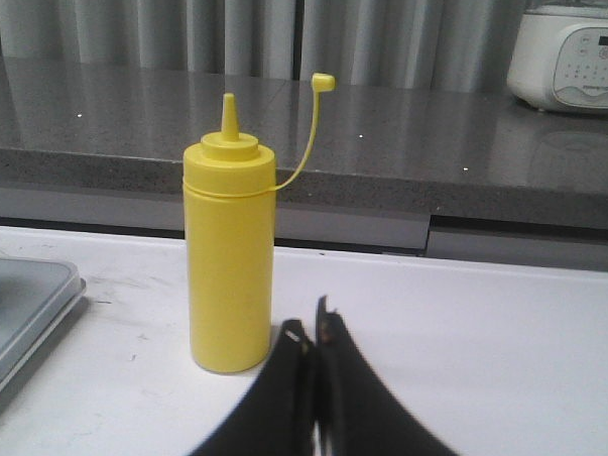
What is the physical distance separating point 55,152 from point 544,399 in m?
0.510

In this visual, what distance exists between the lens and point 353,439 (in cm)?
6.8

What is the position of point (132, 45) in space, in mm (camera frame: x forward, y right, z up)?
(1125, -388, 412)

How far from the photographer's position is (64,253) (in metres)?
0.524

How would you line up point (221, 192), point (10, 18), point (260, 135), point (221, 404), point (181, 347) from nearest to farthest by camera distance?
point (221, 192), point (221, 404), point (181, 347), point (260, 135), point (10, 18)

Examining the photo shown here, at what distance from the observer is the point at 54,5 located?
111.1 centimetres

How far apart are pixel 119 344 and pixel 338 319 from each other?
0.338 metres

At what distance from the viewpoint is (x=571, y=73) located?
2.780 feet

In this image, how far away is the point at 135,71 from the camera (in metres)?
1.046

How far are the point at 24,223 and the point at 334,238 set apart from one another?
35.9cm

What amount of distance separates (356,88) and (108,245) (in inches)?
26.54

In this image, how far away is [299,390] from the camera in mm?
82

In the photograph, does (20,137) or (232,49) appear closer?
(20,137)

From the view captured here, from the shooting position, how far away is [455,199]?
525 millimetres

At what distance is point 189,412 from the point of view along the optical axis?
0.341 metres

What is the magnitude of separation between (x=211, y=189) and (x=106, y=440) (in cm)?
17.0

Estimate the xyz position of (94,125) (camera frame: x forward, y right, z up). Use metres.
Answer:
(0.632, -0.266, 0.130)

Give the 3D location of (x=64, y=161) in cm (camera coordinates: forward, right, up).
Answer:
(53.1, -25.5, 7.0)

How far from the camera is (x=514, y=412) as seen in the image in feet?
1.181

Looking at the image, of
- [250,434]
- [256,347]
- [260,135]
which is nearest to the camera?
[250,434]

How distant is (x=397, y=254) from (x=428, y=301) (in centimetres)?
9.9

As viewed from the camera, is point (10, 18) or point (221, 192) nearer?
point (221, 192)
